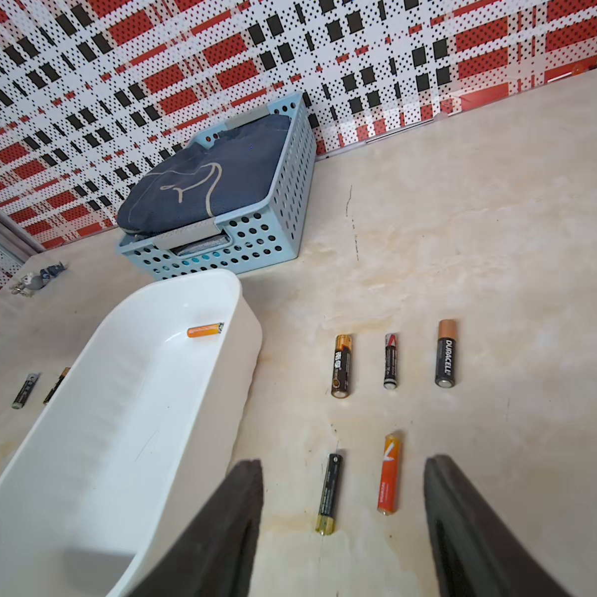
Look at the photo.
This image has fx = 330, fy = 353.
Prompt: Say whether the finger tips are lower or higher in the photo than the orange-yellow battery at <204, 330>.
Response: In the photo, the finger tips appear lower than the orange-yellow battery at <204, 330>.

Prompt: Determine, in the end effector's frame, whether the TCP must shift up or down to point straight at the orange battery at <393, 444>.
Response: The gripper should go down.

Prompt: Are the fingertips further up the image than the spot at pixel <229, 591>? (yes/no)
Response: Yes.

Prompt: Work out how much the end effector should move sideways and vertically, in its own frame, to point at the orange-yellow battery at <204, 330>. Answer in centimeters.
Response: It's 14.7 cm left and 10.5 cm down.

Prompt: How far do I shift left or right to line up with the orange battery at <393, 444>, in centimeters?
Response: From here, 3.5 cm right.

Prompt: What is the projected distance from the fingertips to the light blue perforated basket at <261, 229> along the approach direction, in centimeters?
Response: Around 29.4 cm to go.

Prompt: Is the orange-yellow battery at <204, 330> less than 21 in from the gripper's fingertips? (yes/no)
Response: Yes.

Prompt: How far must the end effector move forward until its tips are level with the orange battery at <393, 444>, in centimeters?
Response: 9.6 cm ahead.

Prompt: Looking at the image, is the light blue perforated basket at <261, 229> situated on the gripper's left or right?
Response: left

